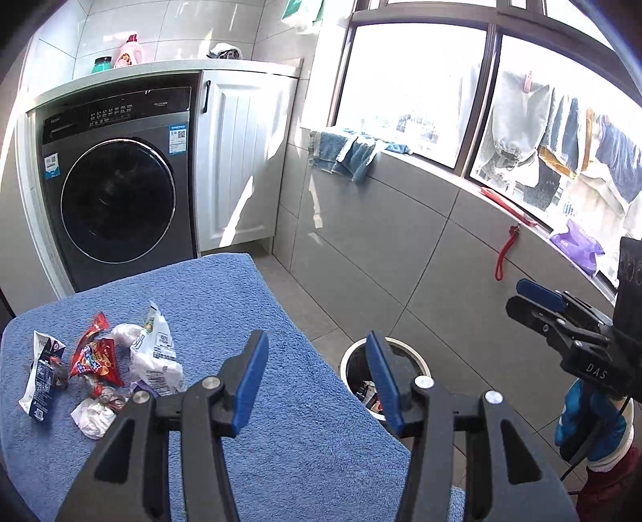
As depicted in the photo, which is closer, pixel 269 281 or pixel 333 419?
pixel 333 419

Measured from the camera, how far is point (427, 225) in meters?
0.59

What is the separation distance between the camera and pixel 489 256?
18.32 inches

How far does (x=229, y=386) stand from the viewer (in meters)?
0.07

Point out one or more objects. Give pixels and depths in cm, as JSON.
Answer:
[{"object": "blue-towelled desk", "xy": [249, 305], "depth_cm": 38.3}]

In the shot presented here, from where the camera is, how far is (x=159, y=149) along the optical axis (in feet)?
2.13

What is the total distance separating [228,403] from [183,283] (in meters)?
0.38

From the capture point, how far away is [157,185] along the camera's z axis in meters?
0.71

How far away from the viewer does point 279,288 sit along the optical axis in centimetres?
115.0

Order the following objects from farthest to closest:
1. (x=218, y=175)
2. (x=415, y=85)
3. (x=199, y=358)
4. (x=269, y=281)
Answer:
(x=269, y=281) > (x=218, y=175) > (x=415, y=85) > (x=199, y=358)

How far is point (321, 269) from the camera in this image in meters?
1.02

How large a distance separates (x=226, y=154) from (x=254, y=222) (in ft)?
1.22

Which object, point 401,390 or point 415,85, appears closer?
point 401,390

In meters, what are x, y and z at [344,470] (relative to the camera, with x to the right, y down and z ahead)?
(0.031, 0.223, 0.208)

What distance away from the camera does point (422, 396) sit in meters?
0.07

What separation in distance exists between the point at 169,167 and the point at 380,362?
93.0 centimetres

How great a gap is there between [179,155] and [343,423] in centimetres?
92.7

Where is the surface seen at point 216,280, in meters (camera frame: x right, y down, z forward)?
(-0.179, 0.016, 0.414)
